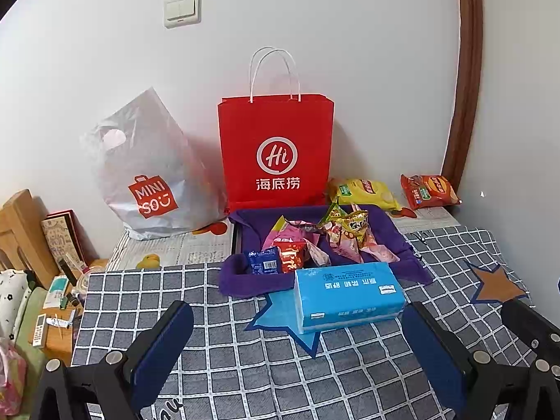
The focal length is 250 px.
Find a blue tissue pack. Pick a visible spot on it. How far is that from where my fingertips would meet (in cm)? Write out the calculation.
Where the fingertips would meet: at (296, 297), depth ≈ 13.1 cm
Blue tissue pack: at (346, 295), depth ≈ 34.3 cm
Forward = object depth − fingertip depth = 34.3 − 13.1 = 21.2 cm
Right of the fingertips ≈ 6.9 cm
Down from the fingertips ≈ 5.5 cm
Straight-line distance = √(forward² + right² + down²) = √(21.2² + 6.9² + 5.5²) = 23.0 cm
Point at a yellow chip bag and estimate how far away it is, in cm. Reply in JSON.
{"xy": [344, 191], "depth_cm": 61.3}
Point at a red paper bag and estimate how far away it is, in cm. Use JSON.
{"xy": [275, 141], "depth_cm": 48.6}
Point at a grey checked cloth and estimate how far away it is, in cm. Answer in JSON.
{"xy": [245, 405], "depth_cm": 25.5}
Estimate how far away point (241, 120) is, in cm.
44.8
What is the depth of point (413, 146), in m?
0.690
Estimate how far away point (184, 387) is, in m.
0.265
